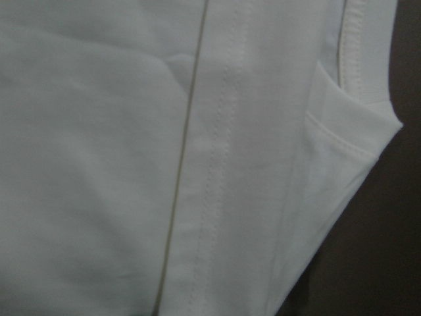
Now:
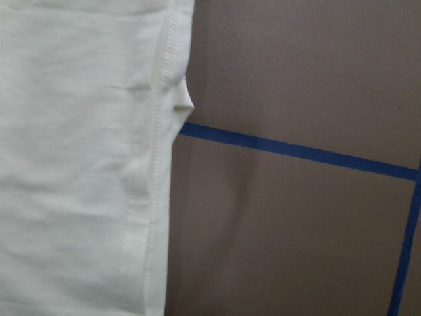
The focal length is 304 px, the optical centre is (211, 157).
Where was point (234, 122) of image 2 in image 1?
out of view
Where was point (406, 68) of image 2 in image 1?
out of view
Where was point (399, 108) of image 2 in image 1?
out of view
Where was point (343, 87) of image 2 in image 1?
out of view
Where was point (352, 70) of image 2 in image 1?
out of view
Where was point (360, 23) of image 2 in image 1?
out of view
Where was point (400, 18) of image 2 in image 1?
out of view
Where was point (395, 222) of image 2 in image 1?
out of view
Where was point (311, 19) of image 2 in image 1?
out of view
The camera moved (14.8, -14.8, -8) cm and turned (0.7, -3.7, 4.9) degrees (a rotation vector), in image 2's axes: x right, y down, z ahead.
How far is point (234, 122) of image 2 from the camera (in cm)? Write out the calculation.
Match in image 1: out of view, so can't triangulate
Depth by eye: about 23.4 cm
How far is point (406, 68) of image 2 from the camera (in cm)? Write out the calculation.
Match in image 1: out of view, so can't triangulate
Depth by eye: about 25.1 cm
